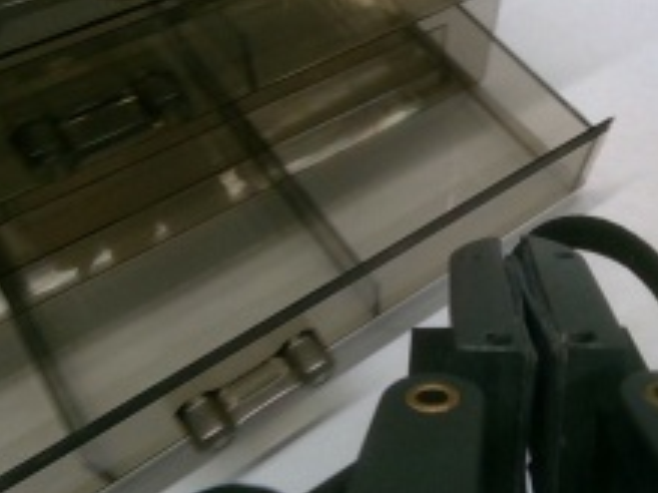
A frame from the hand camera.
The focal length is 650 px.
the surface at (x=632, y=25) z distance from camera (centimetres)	23.4
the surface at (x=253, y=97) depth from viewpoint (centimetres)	19.0
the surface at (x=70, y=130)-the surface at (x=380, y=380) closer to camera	surface at (x=70, y=130)
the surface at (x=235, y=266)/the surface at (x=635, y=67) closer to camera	surface at (x=235, y=266)
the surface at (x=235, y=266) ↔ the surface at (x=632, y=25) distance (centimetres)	17.4
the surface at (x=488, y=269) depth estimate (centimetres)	9.6
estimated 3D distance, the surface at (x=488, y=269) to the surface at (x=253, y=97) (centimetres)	11.4
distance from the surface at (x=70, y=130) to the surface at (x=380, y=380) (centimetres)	9.0
